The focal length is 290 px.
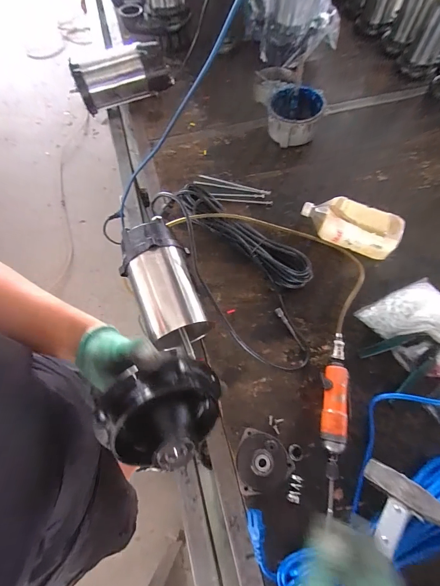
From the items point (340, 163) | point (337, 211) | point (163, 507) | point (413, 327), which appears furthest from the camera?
point (163, 507)

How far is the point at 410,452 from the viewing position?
50.6 centimetres

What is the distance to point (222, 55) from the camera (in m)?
1.08

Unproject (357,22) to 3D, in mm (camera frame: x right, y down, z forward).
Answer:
(522, -1028, 1087)

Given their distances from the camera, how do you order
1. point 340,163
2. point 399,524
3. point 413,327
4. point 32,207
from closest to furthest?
point 399,524
point 413,327
point 340,163
point 32,207

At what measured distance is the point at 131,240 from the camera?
548mm

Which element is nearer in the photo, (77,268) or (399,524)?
(399,524)

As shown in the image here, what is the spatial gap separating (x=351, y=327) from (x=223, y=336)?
26.8 cm

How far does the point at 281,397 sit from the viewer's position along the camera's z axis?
0.53m

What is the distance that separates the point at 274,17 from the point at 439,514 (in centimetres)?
127.0

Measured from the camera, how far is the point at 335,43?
0.98 metres

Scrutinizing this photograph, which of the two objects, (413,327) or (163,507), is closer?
(413,327)

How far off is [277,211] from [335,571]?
0.67 m

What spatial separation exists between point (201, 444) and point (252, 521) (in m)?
0.13

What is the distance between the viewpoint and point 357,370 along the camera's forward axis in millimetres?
553

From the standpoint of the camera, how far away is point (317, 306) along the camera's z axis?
620 millimetres

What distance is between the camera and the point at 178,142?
82.9cm

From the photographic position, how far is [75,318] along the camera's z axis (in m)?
0.36

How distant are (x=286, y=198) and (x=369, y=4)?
910 mm

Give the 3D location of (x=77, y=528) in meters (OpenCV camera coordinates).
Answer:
(-0.198, 0.327, 0.398)

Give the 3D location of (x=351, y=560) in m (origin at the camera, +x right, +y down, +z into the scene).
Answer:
(0.110, 0.225, 0.241)

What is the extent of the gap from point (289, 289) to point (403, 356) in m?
0.25

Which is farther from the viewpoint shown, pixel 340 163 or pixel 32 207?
pixel 32 207
